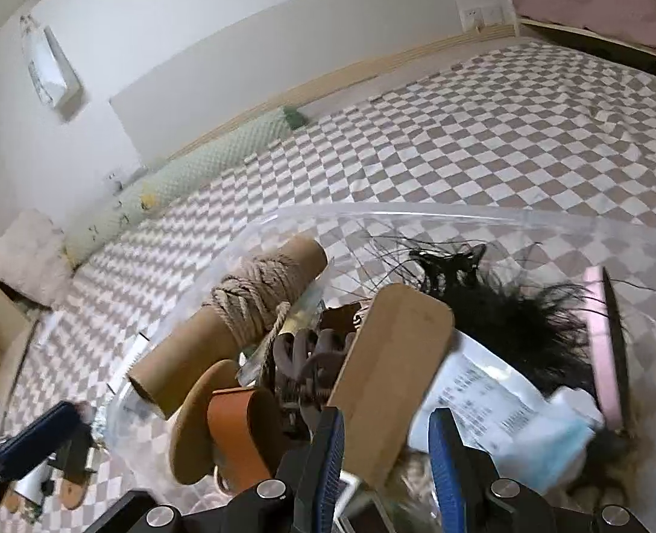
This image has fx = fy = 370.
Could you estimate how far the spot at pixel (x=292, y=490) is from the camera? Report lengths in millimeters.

Estimated at 74 mm.

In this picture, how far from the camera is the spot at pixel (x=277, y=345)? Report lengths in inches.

It's about 6.8 in away.

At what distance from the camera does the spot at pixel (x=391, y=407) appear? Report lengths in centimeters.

I'd say 13.1 cm.

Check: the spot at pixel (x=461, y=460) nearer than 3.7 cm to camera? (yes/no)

no

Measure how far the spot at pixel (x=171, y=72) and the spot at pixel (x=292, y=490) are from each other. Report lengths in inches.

My estimate is 47.9 in.

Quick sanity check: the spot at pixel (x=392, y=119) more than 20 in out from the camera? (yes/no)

yes

